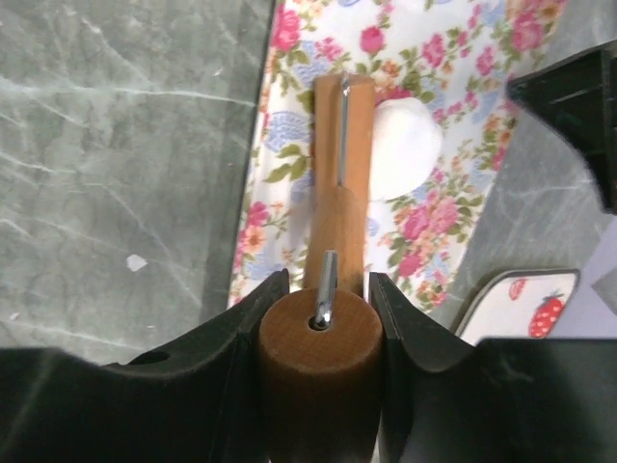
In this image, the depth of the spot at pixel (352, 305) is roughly 4.2 in.
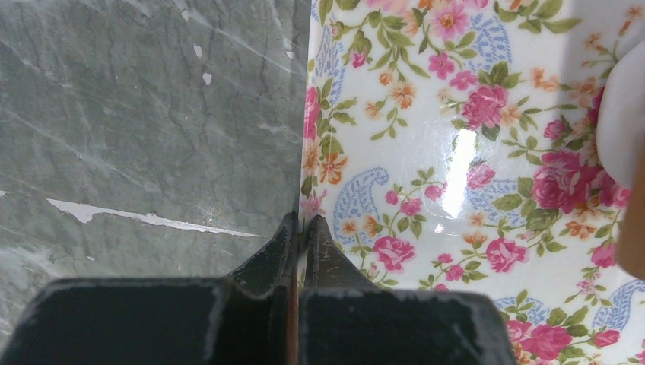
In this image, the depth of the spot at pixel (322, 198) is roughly 5.8 in.
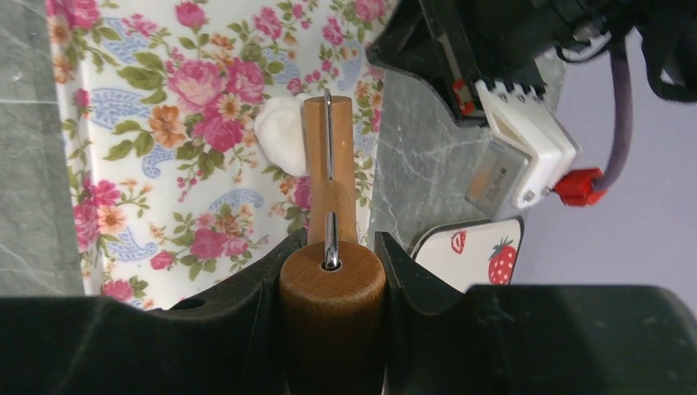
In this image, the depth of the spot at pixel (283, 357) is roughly 4.1 in.
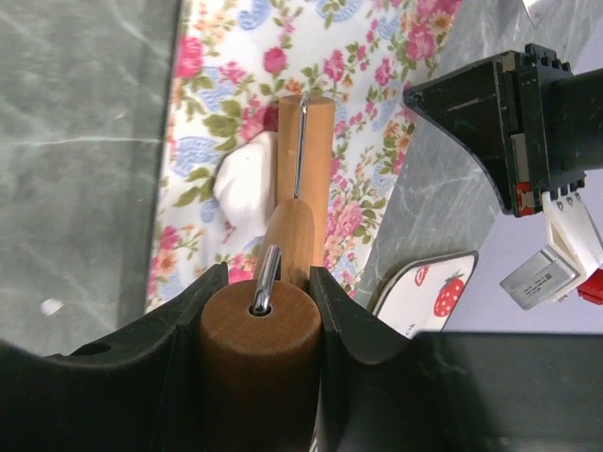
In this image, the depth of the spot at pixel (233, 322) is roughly 3.8 in.
